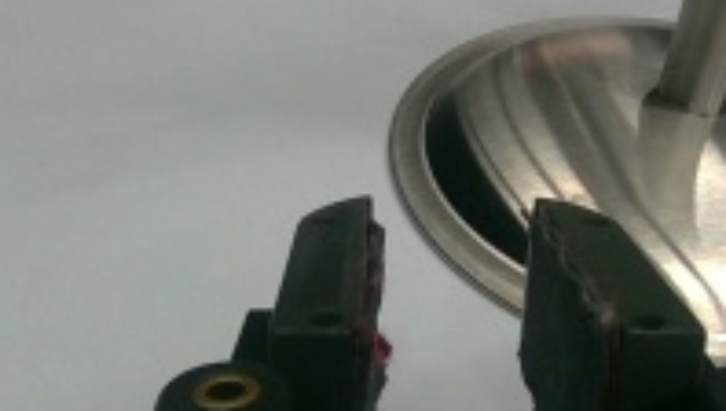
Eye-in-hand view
Judging by depth only, is point (166,277) nearer to the viewer than point (86,60)? (Y/N) Y.
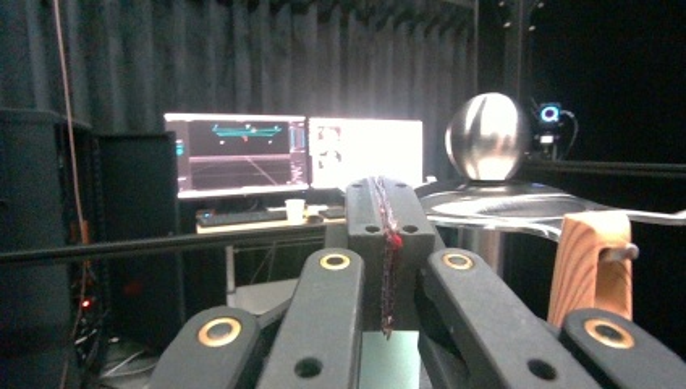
Judging by depth only, is point (308,221) nearer to the viewer than point (160,81)? (Y/N) Y.
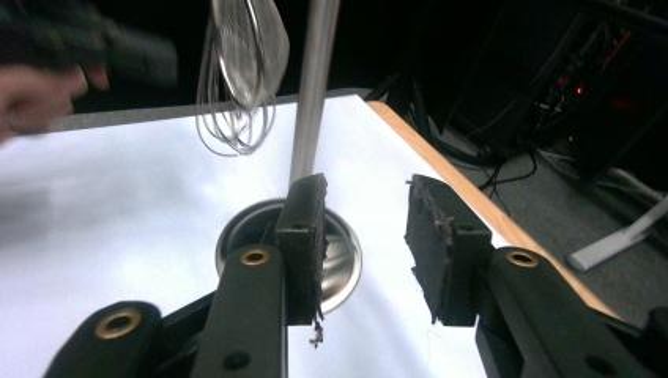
Judging by depth only, is point (389,255) nearer to the viewer than point (478,145)? (Y/N) Y.
